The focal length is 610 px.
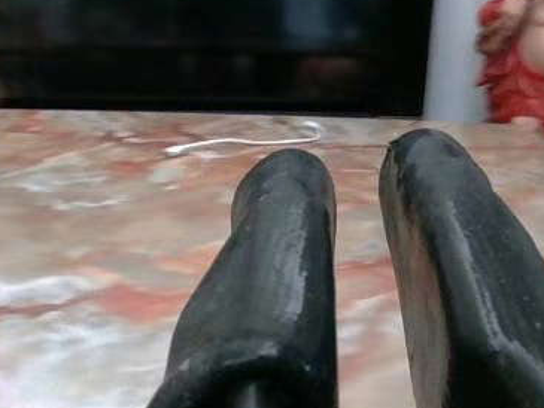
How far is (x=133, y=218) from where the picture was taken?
0.54m

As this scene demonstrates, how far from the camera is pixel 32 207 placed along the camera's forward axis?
0.56 m

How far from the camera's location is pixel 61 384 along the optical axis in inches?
12.75

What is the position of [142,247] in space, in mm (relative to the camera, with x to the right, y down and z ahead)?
(-101, 35, 482)

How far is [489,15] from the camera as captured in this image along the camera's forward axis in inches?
47.59

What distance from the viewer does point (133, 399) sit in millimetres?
311

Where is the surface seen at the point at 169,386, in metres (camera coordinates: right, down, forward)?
(-0.013, 0.022, 0.073)

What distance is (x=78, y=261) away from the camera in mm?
459

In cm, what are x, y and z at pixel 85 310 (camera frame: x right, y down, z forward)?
(-11.9, 6.9, 39.4)

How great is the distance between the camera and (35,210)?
553 millimetres

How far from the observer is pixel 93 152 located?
28.44 inches

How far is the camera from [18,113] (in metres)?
0.90
